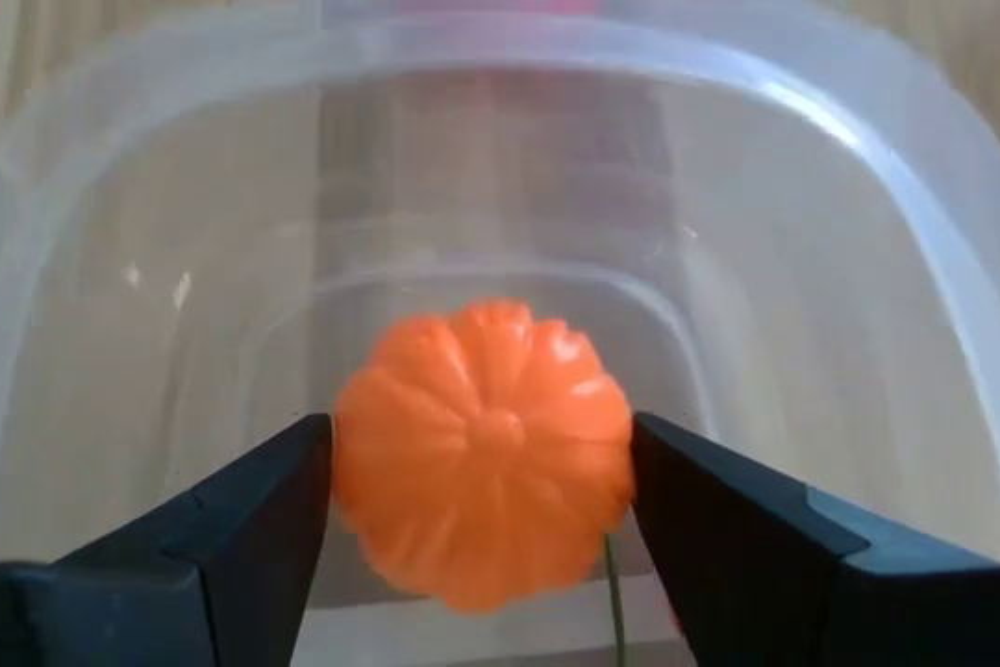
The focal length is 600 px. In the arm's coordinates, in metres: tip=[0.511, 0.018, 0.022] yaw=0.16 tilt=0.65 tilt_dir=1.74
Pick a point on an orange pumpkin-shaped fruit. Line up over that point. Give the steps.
Orange pumpkin-shaped fruit: pixel (484, 454)
Spot straight below the gripper: (486, 439)
Offset right in the picture: about -0.002 m
Offset up in the picture: about -0.005 m
Picture right, in the arm's axes = (cos(yaw), sin(yaw)) = (cos(0.16), sin(0.16)) = (0.987, 0.159)
Picture up, in the arm's axes = (-sin(yaw), cos(yaw)) = (-0.159, 0.987)
Move = offset right * picture right + offset up * picture up = -0.002 * (0.987, 0.159) + (-0.005) * (-0.159, 0.987) = (-0.001, -0.005) m
Target = tip + move = (0.511, 0.018) + (-0.001, -0.005) = (0.510, 0.013) m
Length of the move = sqrt((-0.001)^2 + (-0.005)^2) = 0.005 m
Lined up already (within 0.02 m)? 0.005 < 0.02, so yes
